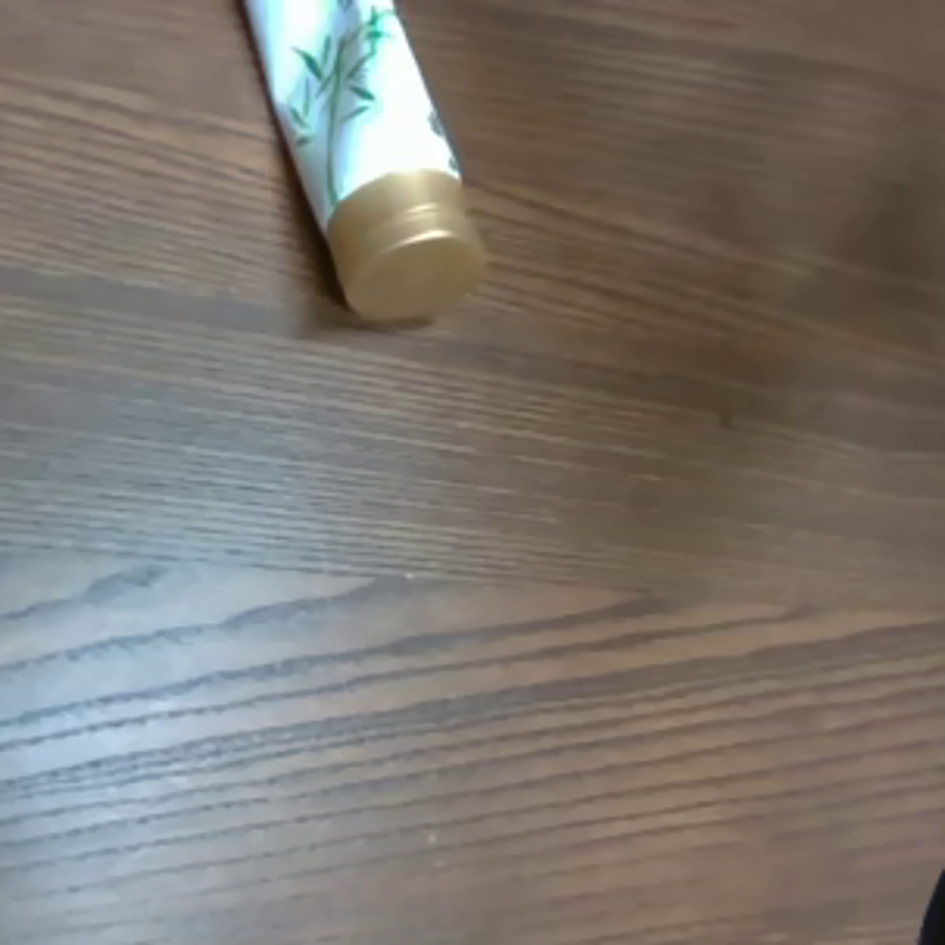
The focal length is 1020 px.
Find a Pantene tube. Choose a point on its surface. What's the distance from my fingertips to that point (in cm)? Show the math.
Where the fingertips would meet: pixel (360, 923), depth ≈ 9.5 cm
Pantene tube: pixel (347, 92), depth ≈ 33.1 cm
Ahead = object depth - fingertip depth = 33.1 - 9.5 = 23.6 cm
Right of the fingertips ≈ -0.6 cm
Down from the fingertips ≈ -18.9 cm
Total distance = sqrt(ahead^2 + right^2 + down^2) = sqrt(23.6^2 + (-0.6)^2 + (-18.9)^2) = 30.2 cm
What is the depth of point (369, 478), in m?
0.335
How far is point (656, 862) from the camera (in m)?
0.342
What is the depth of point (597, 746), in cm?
34.4
